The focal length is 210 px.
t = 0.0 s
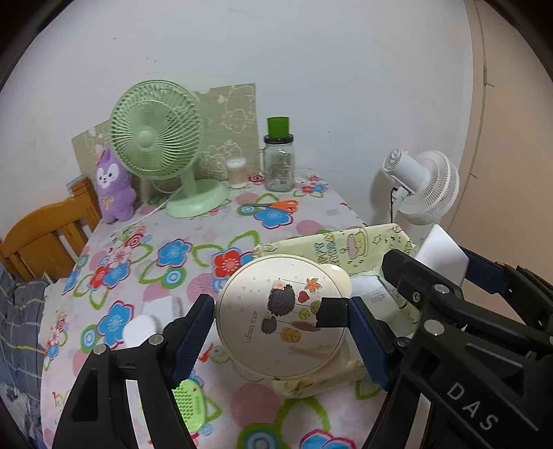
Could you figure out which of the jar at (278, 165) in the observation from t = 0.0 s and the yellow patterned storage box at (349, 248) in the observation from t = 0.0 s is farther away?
The jar is the farther one.
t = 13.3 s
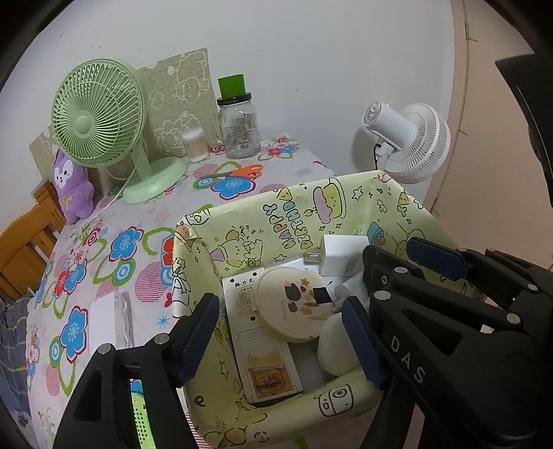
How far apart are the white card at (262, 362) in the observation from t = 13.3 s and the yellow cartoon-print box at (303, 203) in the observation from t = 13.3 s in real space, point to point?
It's about 13.4 cm.
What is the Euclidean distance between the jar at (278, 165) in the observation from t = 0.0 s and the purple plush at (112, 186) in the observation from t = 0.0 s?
roughly 44.9 cm
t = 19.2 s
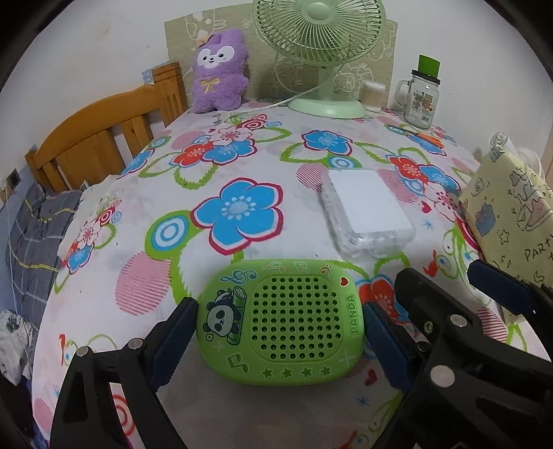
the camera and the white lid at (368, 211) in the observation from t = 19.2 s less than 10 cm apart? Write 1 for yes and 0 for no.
0
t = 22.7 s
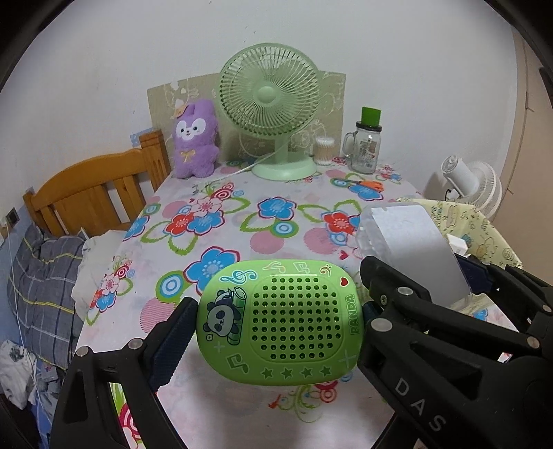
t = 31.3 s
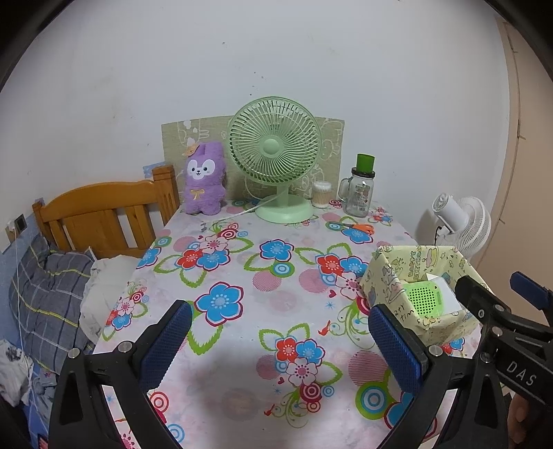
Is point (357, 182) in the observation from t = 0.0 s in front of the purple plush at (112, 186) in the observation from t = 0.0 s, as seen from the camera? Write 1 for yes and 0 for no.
0
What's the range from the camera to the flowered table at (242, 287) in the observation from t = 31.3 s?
Close to 37.3 cm.
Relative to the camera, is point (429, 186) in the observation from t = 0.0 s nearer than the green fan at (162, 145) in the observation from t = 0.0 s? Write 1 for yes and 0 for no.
0
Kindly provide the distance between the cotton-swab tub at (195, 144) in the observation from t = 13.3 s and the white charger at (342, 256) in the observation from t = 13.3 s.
roughly 42.4 cm
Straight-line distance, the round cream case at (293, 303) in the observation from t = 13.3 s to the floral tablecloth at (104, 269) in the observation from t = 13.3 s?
I get 30.8 cm.
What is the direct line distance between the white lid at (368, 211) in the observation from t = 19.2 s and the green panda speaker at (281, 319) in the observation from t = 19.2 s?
Just about 9.7 cm.
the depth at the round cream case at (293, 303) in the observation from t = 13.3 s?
I'd estimate 17.3 cm.
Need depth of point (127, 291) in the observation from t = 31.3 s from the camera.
33.7 cm from the camera.
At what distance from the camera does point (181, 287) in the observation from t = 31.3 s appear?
Its depth is about 36.3 cm.
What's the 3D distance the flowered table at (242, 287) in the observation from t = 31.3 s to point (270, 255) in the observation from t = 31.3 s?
About 10.9 cm.
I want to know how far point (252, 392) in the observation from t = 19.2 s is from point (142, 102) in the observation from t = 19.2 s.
Just about 66.3 cm.
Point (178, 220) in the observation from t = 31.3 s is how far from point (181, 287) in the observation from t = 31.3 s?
~28.9 cm
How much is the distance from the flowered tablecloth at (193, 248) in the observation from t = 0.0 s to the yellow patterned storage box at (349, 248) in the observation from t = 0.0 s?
Roughly 28.1 cm in a straight line.
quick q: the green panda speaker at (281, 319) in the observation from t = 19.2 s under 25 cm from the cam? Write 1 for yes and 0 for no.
1
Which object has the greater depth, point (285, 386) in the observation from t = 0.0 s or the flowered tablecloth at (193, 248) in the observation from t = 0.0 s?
It's the flowered tablecloth at (193, 248) in the observation from t = 0.0 s.
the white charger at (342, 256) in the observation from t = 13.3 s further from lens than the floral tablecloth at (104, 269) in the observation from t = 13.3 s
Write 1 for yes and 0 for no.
0
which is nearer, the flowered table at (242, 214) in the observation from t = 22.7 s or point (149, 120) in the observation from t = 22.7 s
Closer: the flowered table at (242, 214) in the observation from t = 22.7 s
